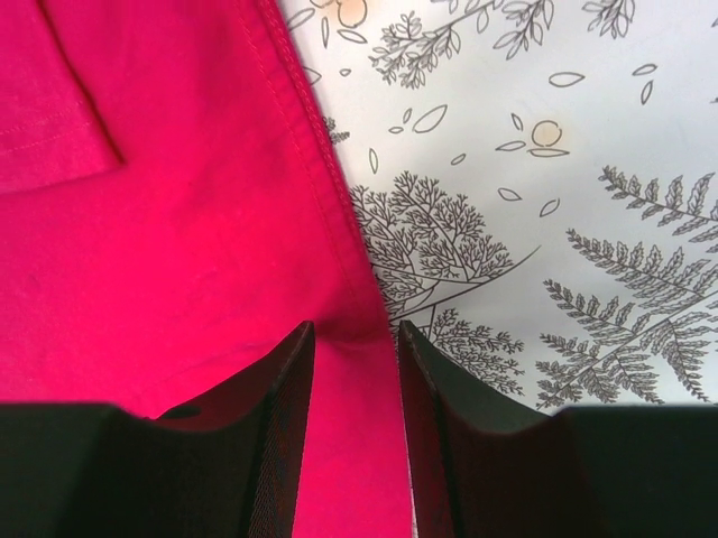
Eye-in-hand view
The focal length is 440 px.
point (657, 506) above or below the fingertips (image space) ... below
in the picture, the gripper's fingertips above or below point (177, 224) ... below
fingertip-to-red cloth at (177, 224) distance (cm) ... 7.6
